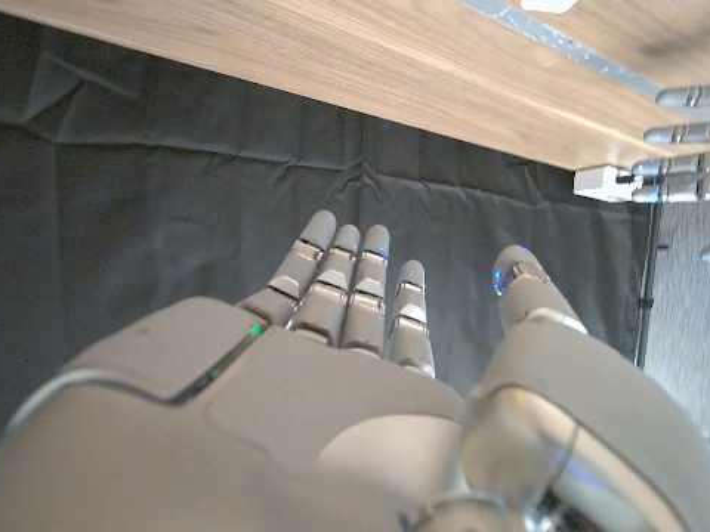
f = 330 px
Please report the distance between the lens and the spot at <485, 331>. No need to be exact. Use a full sentence.
Answer:
The spot at <485, 331> has a depth from the camera of 65 cm.
What's the distance to the spot at <114, 39> from the camera position? No need to be exact. Use a full sentence.
Answer:
The distance between the camera and the spot at <114, 39> comes out to 40 cm.
Which is farther away in this picture, the spot at <163, 250> or the spot at <635, 337>? Use a full sentence.
Answer:
Comparing how far the spot at <163, 250> and the spot at <635, 337> are from the camera, the farther is the spot at <635, 337>.
Give me the depth of the spot at <287, 102>. No need to be exact. Use a full sentence.
Answer:
In this image, the depth of the spot at <287, 102> is roughly 53 cm.
In this photo, does the spot at <367, 96> lie less than 100 cm from the point the shot was taken from?
Answer:
Yes.
What's the distance to the spot at <99, 157> from the camera position? No need to be exact. Use a full sentence.
Answer:
From where the picture was taken, the spot at <99, 157> is about 45 cm away.
